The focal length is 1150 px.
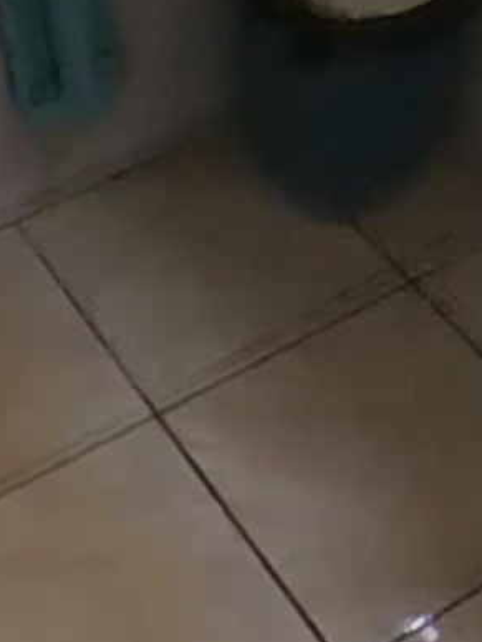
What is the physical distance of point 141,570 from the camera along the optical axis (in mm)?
996

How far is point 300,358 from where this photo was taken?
3.758 ft

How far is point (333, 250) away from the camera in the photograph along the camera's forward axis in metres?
1.210

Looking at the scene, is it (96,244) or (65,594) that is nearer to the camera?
(65,594)

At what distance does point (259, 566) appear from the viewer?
1000 mm

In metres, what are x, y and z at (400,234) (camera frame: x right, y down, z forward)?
(0.162, -0.088, 1.191)

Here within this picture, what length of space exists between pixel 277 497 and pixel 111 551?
159mm

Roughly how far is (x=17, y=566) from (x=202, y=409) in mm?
232

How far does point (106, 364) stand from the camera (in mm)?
1122

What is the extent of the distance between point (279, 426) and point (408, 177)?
0.286 meters

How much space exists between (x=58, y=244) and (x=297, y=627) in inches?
19.74

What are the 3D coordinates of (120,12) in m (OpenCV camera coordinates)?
(-0.120, -0.305, 1.153)

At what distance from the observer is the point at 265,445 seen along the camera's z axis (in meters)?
1.085

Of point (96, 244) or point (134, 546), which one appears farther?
point (96, 244)

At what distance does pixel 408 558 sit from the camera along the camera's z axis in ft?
3.292

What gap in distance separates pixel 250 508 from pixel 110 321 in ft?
1.065

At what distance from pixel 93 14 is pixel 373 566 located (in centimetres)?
59.5

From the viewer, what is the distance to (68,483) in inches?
41.70

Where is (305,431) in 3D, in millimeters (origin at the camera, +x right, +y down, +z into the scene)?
(61, 105, 1096)

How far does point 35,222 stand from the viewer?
1.229 metres
